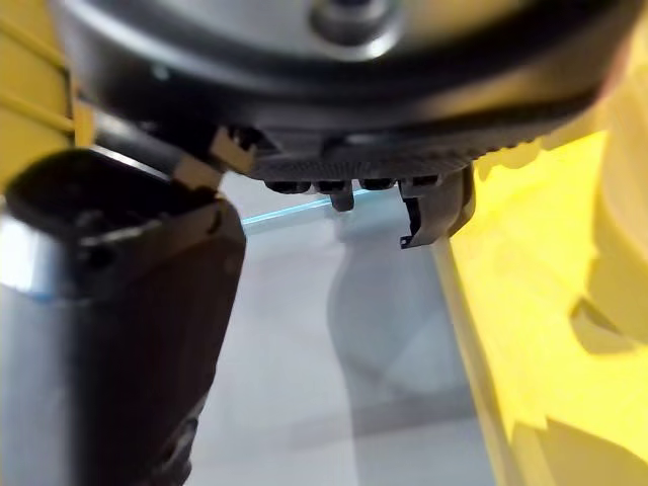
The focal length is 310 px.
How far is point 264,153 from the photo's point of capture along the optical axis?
2.43 inches

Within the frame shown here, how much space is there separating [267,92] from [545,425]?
0.226 meters

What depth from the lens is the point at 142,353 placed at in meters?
0.054

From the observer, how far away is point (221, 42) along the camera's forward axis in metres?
0.045

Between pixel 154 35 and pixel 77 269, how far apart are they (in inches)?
1.39

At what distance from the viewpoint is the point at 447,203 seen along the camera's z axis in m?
0.136

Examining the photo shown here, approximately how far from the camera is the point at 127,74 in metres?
0.047

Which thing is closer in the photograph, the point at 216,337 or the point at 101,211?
the point at 101,211

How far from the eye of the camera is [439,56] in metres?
0.045

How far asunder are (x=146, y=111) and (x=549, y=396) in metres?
0.232

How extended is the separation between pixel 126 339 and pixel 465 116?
68 mm

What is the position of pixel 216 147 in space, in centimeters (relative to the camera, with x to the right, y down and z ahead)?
(-2.0, -1.9, 5.5)

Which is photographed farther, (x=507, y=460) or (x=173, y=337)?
(x=507, y=460)

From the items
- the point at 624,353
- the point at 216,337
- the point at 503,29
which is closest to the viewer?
the point at 503,29

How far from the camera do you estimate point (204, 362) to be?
2.75 inches

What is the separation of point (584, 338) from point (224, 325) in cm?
20.1

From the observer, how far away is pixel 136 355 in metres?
0.053

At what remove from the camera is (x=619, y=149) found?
162 millimetres

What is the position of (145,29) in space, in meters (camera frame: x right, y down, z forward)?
(-0.026, -0.031, 0.042)

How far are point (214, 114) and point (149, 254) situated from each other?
25 millimetres

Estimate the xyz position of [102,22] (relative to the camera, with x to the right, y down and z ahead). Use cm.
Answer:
(-3.2, -3.2, 4.2)

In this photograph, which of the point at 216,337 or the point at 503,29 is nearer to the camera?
the point at 503,29

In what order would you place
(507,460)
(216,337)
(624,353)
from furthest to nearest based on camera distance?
(507,460) > (624,353) > (216,337)
